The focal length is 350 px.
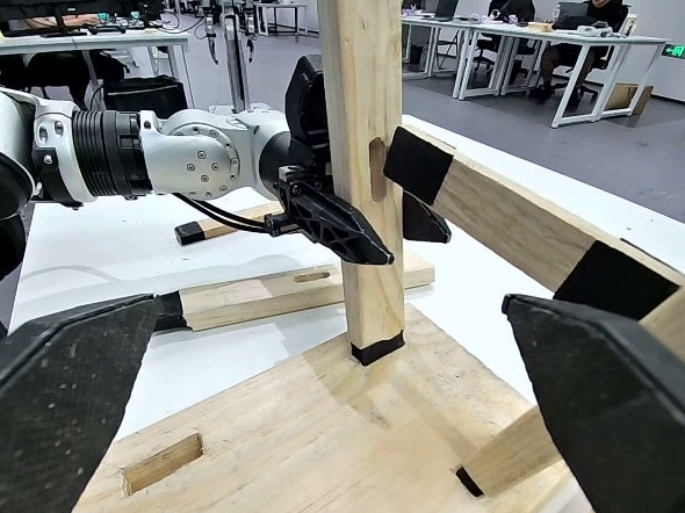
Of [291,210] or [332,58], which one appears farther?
[291,210]

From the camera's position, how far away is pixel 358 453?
0.616 ft

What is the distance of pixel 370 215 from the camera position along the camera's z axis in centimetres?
20.4

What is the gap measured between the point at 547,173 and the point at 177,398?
577mm

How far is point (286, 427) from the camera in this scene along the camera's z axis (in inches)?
7.87

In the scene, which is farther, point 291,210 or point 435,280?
point 435,280

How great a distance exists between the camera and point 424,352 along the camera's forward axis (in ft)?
0.82

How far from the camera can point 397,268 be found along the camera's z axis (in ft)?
0.74

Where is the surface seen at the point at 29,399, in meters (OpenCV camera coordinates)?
(-0.049, 0.023, 0.053)

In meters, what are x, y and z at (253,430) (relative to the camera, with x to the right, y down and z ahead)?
(-0.052, 0.101, 0.198)

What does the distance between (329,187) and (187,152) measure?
0.382ft

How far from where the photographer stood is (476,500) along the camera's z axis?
6.67 inches

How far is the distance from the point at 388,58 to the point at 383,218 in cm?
7.9

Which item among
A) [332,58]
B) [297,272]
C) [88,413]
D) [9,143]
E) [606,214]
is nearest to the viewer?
[88,413]

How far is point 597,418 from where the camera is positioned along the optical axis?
0.06m

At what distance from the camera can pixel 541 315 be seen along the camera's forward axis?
0.255 ft

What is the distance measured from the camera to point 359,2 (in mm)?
161

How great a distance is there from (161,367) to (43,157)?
0.16m

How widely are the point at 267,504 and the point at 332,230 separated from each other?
0.474ft

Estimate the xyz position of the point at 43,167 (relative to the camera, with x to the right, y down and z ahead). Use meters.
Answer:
(-0.197, -0.058, 0.233)

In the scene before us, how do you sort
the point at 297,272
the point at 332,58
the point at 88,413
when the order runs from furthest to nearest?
the point at 297,272, the point at 332,58, the point at 88,413

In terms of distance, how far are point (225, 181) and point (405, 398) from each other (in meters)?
0.21
